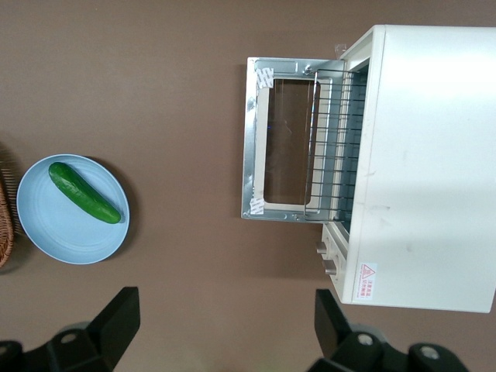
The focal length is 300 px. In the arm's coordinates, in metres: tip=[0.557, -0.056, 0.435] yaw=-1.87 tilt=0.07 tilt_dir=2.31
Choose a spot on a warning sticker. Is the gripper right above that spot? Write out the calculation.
Warning sticker: pixel (367, 275)
Going straight down, the gripper lands at: (254, 174)
Error right in the image ≈ 0.153 m
Error up in the image ≈ -0.113 m
Image right, in the arm's axes = (cos(yaw), sin(yaw)) = (cos(-1.87), sin(-1.87)) = (-0.295, -0.956)
Image up, in the arm's axes = (-sin(yaw), cos(yaw)) = (0.956, -0.295)
Move = error right × image right + error up × image up = 0.153 × (-0.295, -0.956) + (-0.113) × (0.956, -0.295) = (-0.153, -0.113) m
Target = tip + move = (0.557, -0.056) + (-0.153, -0.113) = (0.404, -0.169) m
Distance to move = √((-0.153)² + (-0.113)²) = 0.190 m
Lined up (within 0.02 m)? 0.190 ≥ 0.02, so no
